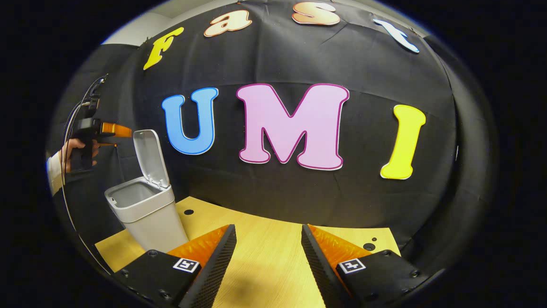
Prompt: Estimate the real-world distance between pixel (x=376, y=179) and pixel (x=166, y=135).
A. 31 centimetres
B. 56 centimetres
C. 101 centimetres
Response: C. 101 centimetres

Prompt: What's the camera depth reading for pixel (x=191, y=135)?
A. 63 centimetres
B. 31 centimetres
Response: A. 63 centimetres

Prompt: Pixel (x=309, y=244) from pixel (x=205, y=97), distance?
A. 122 centimetres
B. 232 centimetres
C. 64 centimetres
D. 441 centimetres
Response: C. 64 centimetres

Prompt: Depth order question: does pixel (x=309, y=244) come after pixel (x=295, y=242) going away from the camera?
A. Yes
B. No
Response: B. No

Prompt: I'm trying to figure out if pixel (x=376, y=179) or pixel (x=313, y=245) is closer to the camera. Which?
A. pixel (x=376, y=179)
B. pixel (x=313, y=245)
Response: B. pixel (x=313, y=245)

Prompt: What depth would a depth sensor at the camera report for pixel (x=205, y=97)?
A. 78 centimetres
B. 54 centimetres
Response: B. 54 centimetres

Prompt: i need the depth for pixel (x=166, y=135)
A. 32 centimetres
B. 67 centimetres
Response: B. 67 centimetres

